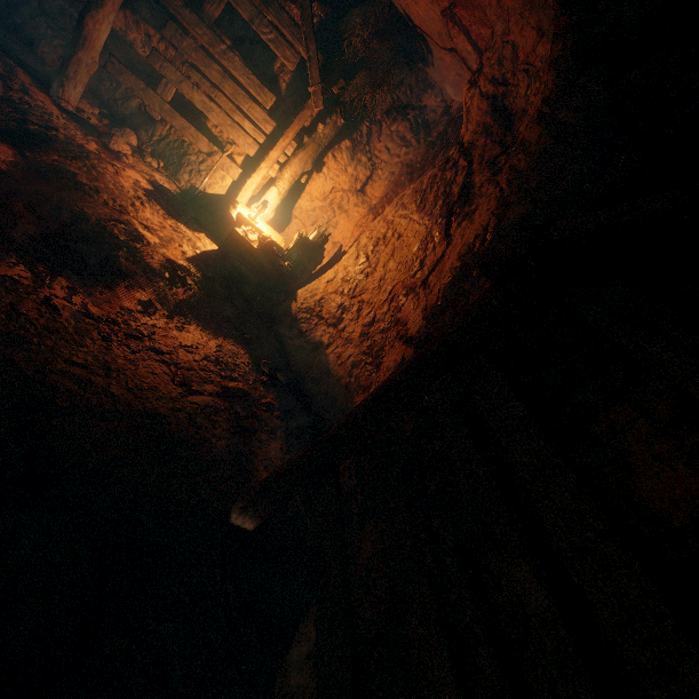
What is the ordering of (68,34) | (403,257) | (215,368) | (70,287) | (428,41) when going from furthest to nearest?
1. (68,34)
2. (428,41)
3. (403,257)
4. (215,368)
5. (70,287)

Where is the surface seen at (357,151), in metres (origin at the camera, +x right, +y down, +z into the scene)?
(0.15, -3.90, 7.24)

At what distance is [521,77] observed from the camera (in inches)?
154

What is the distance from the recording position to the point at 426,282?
13.0ft

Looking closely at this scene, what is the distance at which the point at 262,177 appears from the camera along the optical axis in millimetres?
6823

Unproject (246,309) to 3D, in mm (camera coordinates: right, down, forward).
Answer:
(-1549, -604, 5470)

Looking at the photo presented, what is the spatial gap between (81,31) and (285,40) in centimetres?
300

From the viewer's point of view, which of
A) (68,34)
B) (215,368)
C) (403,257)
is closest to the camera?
(215,368)

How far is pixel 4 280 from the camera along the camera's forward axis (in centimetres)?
301

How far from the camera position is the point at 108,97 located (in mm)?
6724

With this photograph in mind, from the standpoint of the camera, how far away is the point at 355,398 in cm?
431

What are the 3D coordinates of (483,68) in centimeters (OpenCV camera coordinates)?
(152, -321, 422)

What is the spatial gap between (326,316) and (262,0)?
4.98 meters

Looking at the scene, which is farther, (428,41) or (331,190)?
(331,190)

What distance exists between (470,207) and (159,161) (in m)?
6.02

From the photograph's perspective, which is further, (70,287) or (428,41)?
(428,41)

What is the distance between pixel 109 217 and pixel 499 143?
4.58 metres

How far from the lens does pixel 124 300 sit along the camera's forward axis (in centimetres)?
386

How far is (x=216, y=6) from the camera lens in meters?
5.67

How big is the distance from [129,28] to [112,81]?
92 centimetres

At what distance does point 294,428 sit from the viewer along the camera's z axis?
4427mm

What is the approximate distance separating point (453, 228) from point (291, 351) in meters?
2.84
